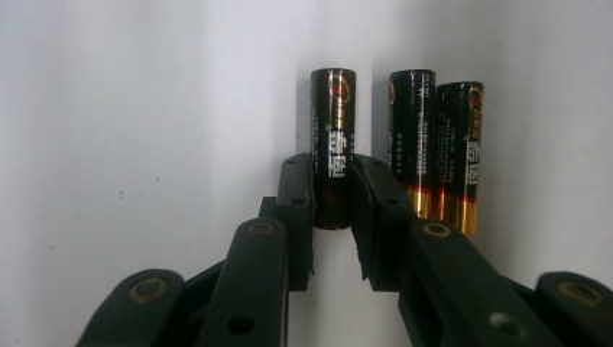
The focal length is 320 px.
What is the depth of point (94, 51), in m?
0.098
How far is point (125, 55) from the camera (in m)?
0.099
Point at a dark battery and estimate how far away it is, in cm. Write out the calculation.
Pixel: (333, 81)
Endpoints: (333, 68), (333, 229)
Size in the image = 229 - 68 = 161 px
True size ≈ 4.3 cm
Distance from the camera = focal length * true size / size in the image = 320 * 4.3 / 161 = 8.5 cm
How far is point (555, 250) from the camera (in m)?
0.121
